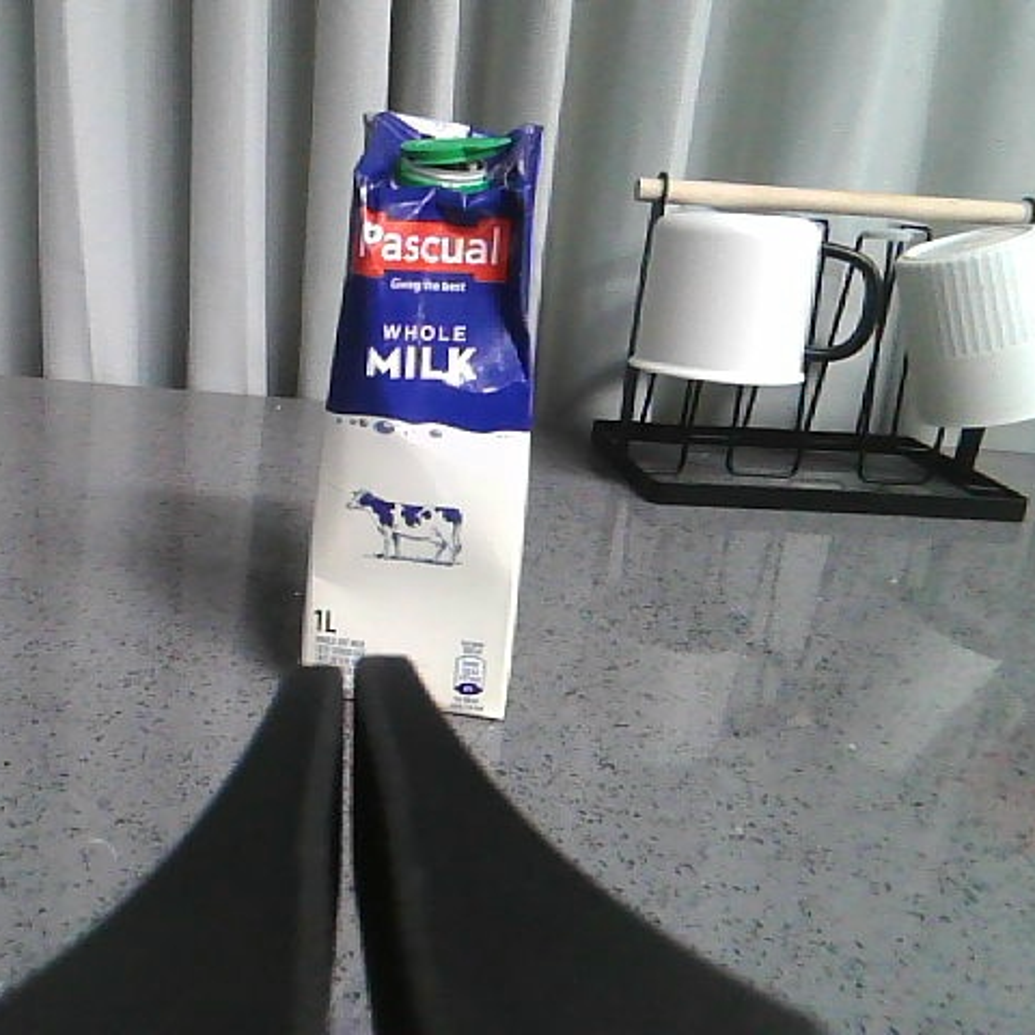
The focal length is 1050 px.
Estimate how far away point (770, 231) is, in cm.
56.0
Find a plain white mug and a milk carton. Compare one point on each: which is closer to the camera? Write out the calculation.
Plain white mug: pixel (727, 300), depth ≈ 57.1 cm
Milk carton: pixel (417, 548), depth ≈ 35.6 cm
Depths: 35.6 < 57.1
Closer to the camera: milk carton
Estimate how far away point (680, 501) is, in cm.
62.2
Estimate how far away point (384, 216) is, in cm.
32.5
